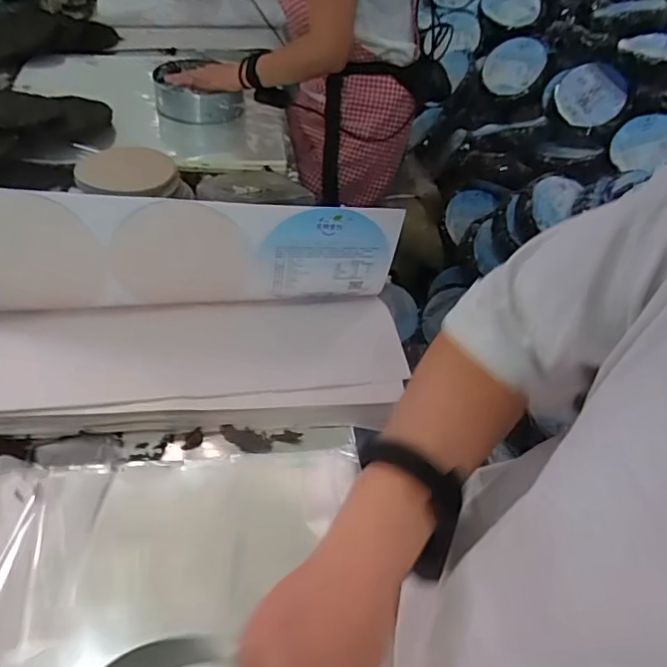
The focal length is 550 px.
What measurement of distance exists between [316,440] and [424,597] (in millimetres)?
233

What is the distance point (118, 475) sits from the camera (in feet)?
1.699

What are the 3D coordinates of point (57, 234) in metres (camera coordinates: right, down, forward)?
(-0.297, -0.107, 0.597)

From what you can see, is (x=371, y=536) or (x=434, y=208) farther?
(x=434, y=208)

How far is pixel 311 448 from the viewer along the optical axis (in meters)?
0.591

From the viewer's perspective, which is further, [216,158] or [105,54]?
[105,54]

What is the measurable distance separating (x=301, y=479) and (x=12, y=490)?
0.858 ft

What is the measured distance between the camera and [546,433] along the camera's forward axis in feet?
1.484

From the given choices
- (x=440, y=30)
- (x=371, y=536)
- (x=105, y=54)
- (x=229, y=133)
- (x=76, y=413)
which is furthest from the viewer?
(x=105, y=54)

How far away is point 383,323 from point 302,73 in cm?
54.7

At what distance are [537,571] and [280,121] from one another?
105.5cm

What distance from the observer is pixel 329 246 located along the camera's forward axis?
0.644m

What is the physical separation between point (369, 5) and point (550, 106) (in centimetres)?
50.0

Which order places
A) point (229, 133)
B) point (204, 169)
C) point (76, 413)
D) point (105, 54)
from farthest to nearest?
point (105, 54), point (229, 133), point (204, 169), point (76, 413)

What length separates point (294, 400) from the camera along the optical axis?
1.962 feet

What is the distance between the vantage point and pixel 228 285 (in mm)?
674

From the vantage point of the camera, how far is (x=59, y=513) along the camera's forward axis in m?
0.484

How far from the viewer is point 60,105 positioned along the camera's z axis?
105.6 centimetres

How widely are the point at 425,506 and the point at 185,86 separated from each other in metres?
1.020

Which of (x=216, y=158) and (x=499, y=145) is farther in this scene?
(x=499, y=145)

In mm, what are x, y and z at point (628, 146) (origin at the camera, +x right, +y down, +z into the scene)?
(595, -376, 1118)

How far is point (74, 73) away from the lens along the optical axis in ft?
4.367

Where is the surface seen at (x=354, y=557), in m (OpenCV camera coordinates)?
(0.013, 0.132, 0.325)
